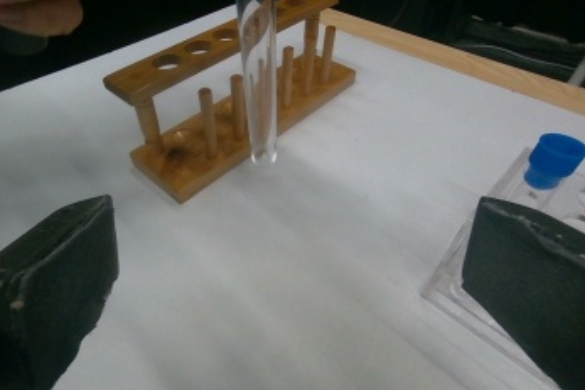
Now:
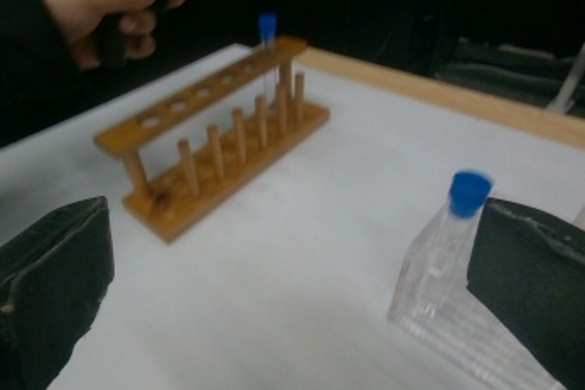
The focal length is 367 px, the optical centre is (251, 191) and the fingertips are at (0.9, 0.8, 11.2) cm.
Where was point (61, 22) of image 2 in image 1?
out of view
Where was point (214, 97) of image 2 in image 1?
[239, 42]
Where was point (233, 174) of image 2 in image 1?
[253, 133]
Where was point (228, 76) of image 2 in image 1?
[254, 22]
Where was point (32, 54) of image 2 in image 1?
out of view
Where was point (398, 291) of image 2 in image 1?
[438, 266]
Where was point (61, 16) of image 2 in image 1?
out of view
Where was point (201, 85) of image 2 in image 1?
[225, 28]
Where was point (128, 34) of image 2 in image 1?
out of view
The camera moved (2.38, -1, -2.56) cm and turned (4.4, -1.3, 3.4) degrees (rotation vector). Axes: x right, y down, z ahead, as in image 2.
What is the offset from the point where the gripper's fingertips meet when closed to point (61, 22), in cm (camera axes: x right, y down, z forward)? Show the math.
Same point in image 1: out of view, so can't triangulate
Estimated depth ~ 26.7 cm
Right of the camera ~ -14.0 cm
Down from the camera ~ -12.4 cm
Offset = (right, down, depth) - fingertips = (-14.0, -12.4, 26.7) - (0.9, 0.8, 11.2) = (-14.9, -13.2, 15.5) cm
If I closed now, would that point be between the fingertips? no
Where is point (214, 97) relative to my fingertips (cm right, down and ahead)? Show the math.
Same point in image 1: (239, 42)
Lens distortion: small
Without the rotation = (239, 42) rotated by (-4.4, 1.3, -3.4) degrees = (240, 75)
Disparity in x = 240 - 214 = 26 px
Pixels from centre = 240 - 251 = -11 px
Depth = (focal length * move right - pixels from centre * move ahead) / disparity = (367 * 2.38 - (-11) * (-2.56)) / 26 = (873.46 - 28.16) / 26 = 845.3 / 26 = 32.5 cm
Right of the camera = (x - centre x) * depth / focal length = (214 - 251) * 32.5 / 367 = -3.3 cm
Down from the camera = (y - centre y) * depth / focal length = (97 - 191) * 32.5 / 367 = -8.3 cm
Offset = (right, down, depth) - fingertips = (-3.3, -8.3, 32.5) - (0.9, 0.8, 11.2) = (-4.2, -9.1, 21.3) cm
If I closed now, would that point be between the fingertips? no
